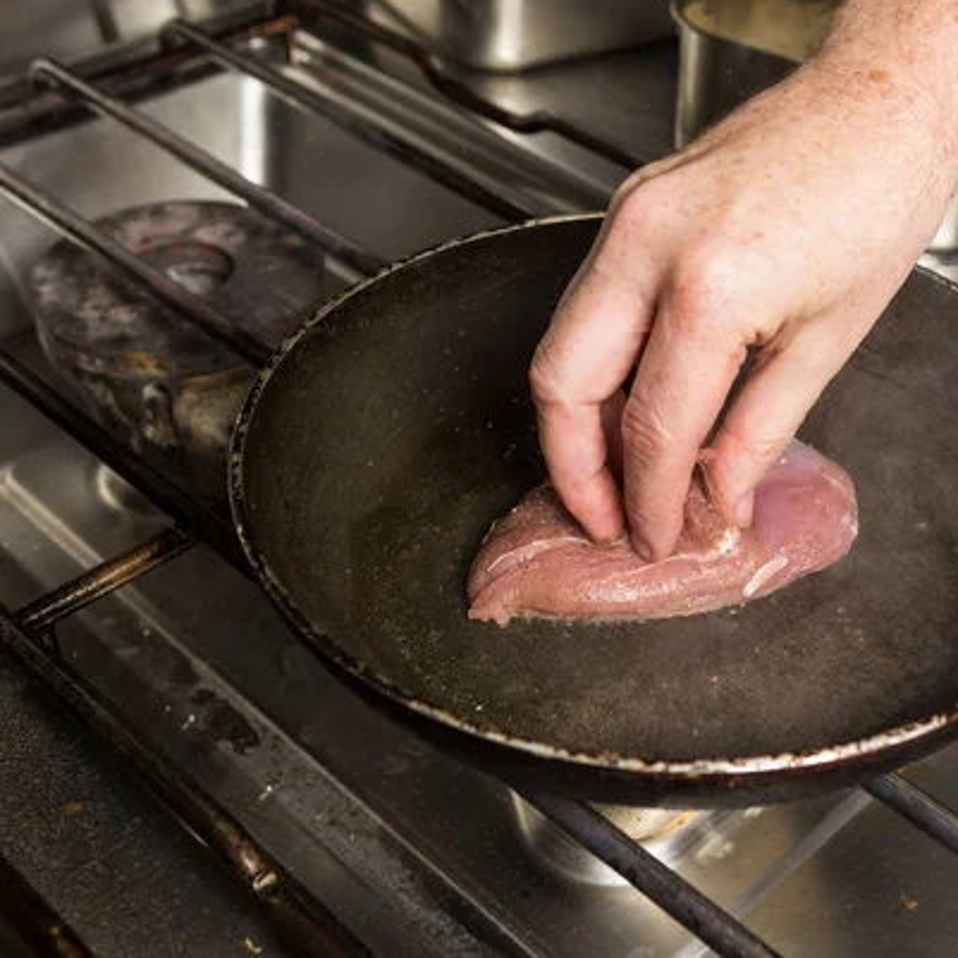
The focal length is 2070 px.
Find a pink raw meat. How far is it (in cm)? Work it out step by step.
Pixel: (679, 581)
Endpoints: (469, 591), (856, 519)
Size in the image = sqrt((856 - 469)**2 + (591 - 519)**2) = 394 px
Physical size ~ 13.6 cm
Distance from the camera = focal length * physical size / size in the image = 2070 * 13.6 / 394 = 71.5 cm
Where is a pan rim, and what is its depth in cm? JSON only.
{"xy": [636, 765], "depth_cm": 57.3}
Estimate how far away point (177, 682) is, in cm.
76.6
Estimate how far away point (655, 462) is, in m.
0.65
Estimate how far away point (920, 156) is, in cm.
63.1
